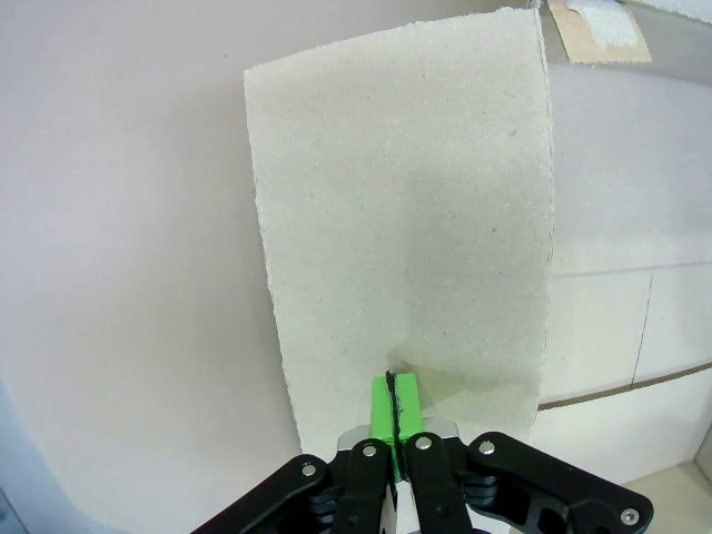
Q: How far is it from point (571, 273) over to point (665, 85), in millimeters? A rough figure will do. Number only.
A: 140
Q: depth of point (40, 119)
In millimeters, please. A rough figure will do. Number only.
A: 218
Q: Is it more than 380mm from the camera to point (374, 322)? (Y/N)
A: N
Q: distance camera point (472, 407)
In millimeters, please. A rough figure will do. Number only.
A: 150
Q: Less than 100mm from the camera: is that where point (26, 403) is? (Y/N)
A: N
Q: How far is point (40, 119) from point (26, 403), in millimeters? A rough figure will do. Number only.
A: 298
